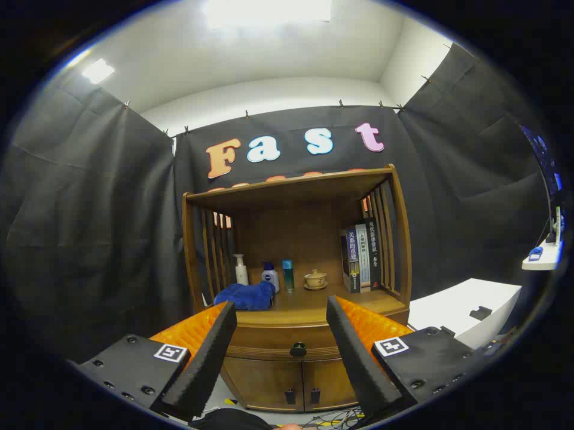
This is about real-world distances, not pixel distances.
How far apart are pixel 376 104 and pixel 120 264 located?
114.18 inches

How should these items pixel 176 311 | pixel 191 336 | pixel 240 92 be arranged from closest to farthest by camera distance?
pixel 191 336 → pixel 176 311 → pixel 240 92

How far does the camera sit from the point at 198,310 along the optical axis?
43.5 centimetres

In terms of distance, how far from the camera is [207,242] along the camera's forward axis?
58.6cm

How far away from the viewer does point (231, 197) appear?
558 mm

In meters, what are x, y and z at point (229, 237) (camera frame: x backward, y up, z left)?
(-0.793, -0.107, 0.239)

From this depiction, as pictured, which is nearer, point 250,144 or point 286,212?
point 286,212

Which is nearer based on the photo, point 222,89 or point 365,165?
point 365,165

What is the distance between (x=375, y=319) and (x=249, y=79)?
3636 millimetres

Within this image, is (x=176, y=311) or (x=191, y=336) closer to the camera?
(x=191, y=336)

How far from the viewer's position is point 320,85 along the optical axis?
2.15 metres

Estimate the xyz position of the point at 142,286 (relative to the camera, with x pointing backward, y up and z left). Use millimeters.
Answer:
(-770, -438, 777)

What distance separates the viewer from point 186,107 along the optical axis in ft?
7.72

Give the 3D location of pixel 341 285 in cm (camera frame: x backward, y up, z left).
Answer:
(-72.2, -32.5, -22.1)

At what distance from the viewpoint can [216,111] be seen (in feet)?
7.21

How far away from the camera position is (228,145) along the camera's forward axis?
1511mm

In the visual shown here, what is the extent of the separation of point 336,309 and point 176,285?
1.27 metres

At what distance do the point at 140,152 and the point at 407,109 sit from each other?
2.43 meters

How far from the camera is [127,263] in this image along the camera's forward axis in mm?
733

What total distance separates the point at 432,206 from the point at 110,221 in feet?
6.79

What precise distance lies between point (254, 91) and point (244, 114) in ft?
3.10

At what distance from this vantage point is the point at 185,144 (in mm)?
1544

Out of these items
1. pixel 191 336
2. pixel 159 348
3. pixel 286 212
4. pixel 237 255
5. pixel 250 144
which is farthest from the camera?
pixel 250 144
